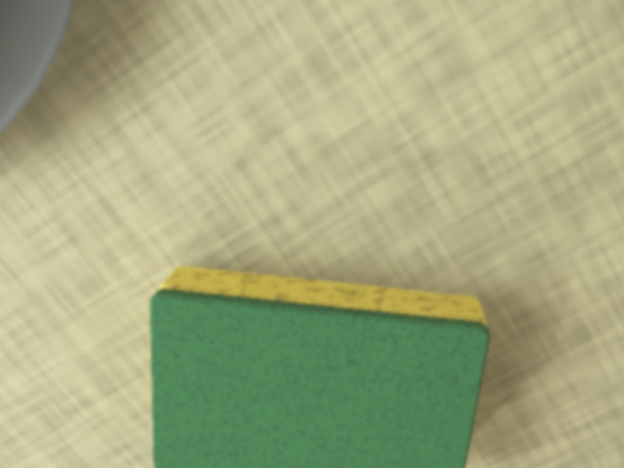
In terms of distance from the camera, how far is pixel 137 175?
0.682 feet

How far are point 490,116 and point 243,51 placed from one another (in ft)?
0.247

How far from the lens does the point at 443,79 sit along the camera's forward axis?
0.188 m

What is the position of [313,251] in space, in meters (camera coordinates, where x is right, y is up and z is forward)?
(0.001, -0.006, 0.209)

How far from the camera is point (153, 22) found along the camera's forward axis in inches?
7.57

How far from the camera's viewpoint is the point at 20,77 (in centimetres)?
18.2

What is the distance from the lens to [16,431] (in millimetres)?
245

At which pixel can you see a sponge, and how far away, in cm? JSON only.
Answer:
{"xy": [315, 384], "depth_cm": 19.6}

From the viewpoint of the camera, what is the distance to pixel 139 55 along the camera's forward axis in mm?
196

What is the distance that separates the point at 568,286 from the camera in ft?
0.667

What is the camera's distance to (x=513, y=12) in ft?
0.589

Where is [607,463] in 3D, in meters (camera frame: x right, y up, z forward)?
(0.108, -0.083, 0.223)
